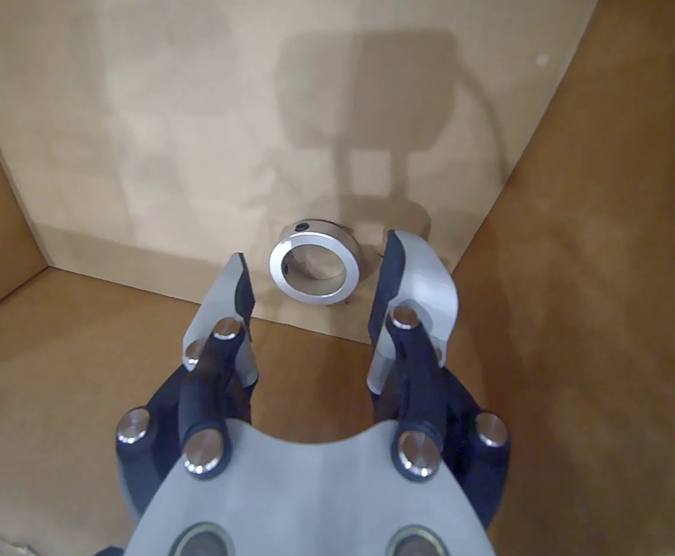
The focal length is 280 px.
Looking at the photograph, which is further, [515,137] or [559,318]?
[515,137]

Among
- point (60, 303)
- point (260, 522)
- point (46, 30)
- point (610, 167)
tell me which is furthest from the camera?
point (60, 303)

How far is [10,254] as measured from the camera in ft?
0.56

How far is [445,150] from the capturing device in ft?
0.40

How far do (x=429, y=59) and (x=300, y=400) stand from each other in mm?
179

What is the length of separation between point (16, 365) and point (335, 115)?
224mm

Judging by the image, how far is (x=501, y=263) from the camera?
0.393 feet

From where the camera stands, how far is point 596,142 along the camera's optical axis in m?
0.08

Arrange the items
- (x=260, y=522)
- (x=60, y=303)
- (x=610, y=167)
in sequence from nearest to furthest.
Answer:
(x=260, y=522) → (x=610, y=167) → (x=60, y=303)

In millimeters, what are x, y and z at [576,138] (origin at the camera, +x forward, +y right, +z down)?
(91, 81, -47)

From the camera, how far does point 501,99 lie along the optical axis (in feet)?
0.35

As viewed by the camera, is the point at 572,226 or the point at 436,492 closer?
the point at 436,492

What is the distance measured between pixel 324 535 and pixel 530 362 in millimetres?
79

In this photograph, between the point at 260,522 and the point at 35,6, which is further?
the point at 35,6

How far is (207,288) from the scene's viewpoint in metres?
0.19

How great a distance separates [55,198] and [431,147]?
226 millimetres

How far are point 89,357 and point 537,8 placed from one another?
0.897 feet

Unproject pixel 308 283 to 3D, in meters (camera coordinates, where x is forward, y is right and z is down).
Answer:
(0.168, -0.018, 0.003)

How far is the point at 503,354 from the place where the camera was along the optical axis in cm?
10.6

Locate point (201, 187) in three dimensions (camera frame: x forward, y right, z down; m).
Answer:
(0.145, -0.074, -0.048)

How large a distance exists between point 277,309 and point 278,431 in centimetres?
7.4

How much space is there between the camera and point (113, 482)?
4.69 inches

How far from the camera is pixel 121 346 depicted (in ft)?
0.55
